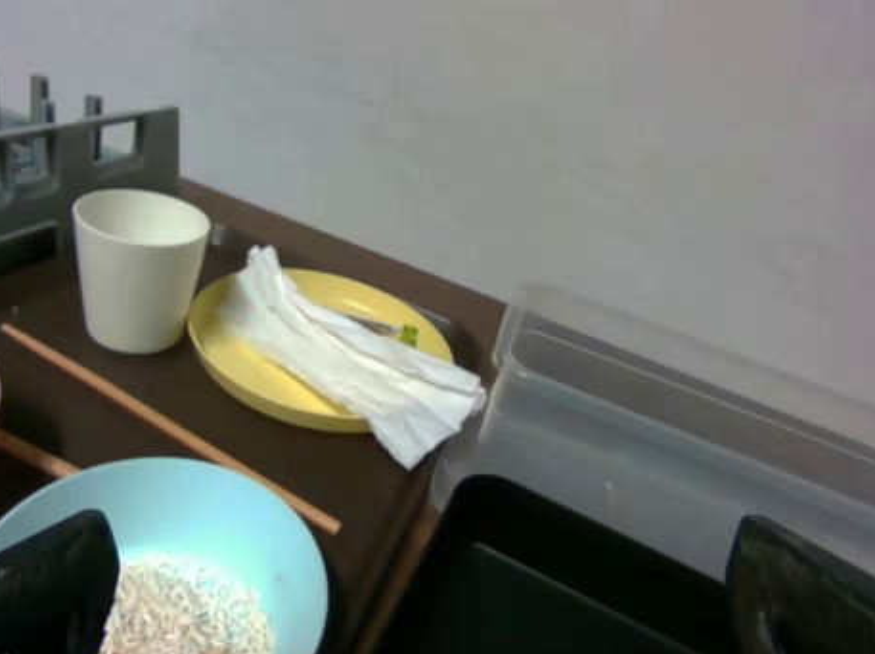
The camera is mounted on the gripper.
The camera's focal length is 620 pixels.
### The white cup — depth?
0.354m

### real length of the white cup?
0.100m

### From where the camera stands, is the round yellow plate or the blue bowl closer?
the blue bowl

